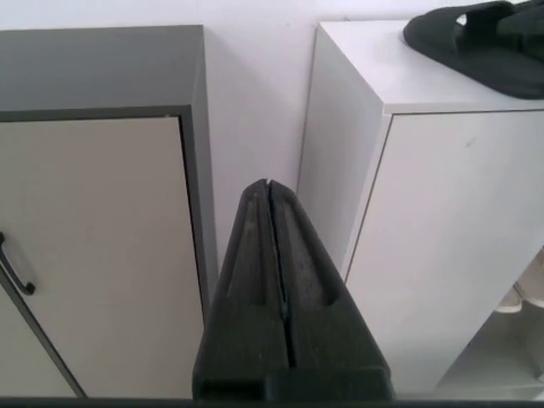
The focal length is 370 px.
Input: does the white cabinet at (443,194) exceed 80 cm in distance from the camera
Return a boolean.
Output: False
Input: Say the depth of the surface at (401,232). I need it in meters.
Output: 0.508 m
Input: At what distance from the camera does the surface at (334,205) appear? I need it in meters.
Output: 0.569 m
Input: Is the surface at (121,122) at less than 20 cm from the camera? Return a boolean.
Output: False
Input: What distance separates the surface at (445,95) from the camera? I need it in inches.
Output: 16.9 in
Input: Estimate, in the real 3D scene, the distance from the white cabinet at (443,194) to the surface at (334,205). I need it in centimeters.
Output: 15.0 cm
